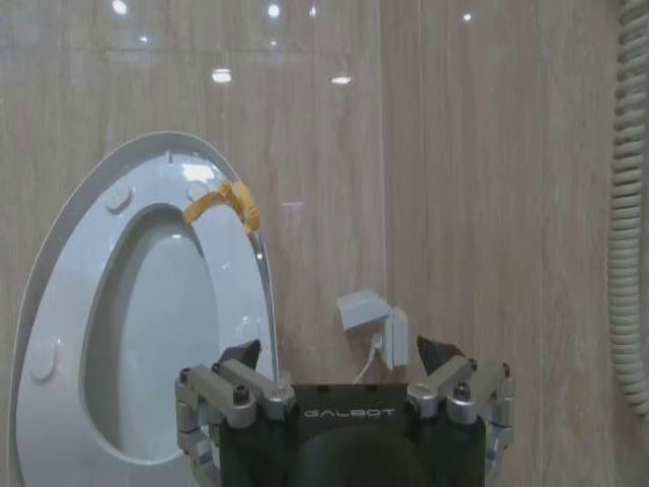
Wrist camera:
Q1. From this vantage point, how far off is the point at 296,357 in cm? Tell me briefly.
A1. Close to 86.4 centimeters.

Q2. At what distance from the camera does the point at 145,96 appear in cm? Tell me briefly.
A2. Roughly 79.5 centimeters from the viewpoint.

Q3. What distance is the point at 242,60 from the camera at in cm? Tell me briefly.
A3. I'd estimate 82.2 centimeters.

